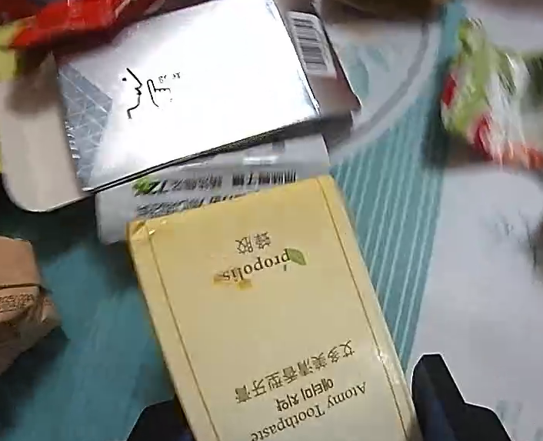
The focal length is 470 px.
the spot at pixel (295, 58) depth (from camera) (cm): 18
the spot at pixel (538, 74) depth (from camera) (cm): 18
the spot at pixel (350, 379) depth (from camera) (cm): 9
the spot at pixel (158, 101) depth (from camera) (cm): 16
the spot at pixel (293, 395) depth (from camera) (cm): 9
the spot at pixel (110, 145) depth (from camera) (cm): 16
